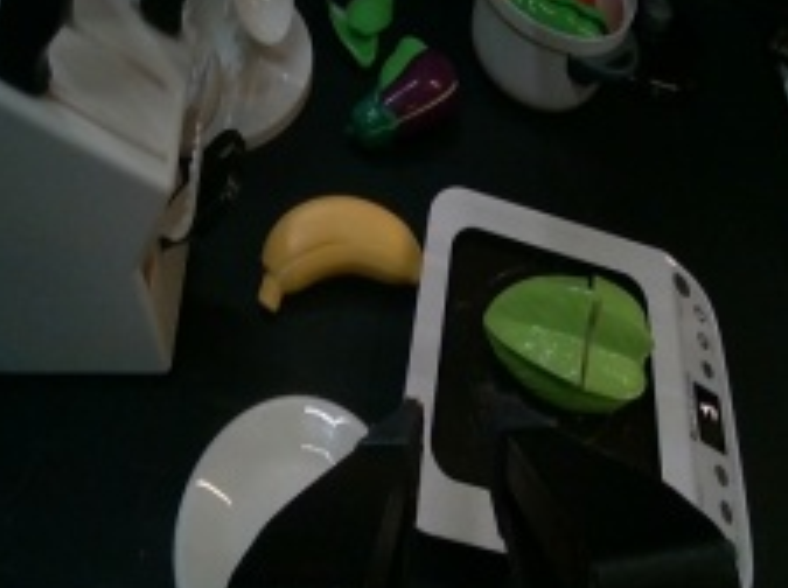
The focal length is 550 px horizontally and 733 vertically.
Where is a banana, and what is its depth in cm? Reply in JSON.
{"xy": [344, 239], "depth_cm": 28.9}
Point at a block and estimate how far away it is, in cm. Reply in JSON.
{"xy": [92, 145], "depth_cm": 17.7}
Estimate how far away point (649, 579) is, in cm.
7.2
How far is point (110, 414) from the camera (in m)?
0.251
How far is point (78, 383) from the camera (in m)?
0.254
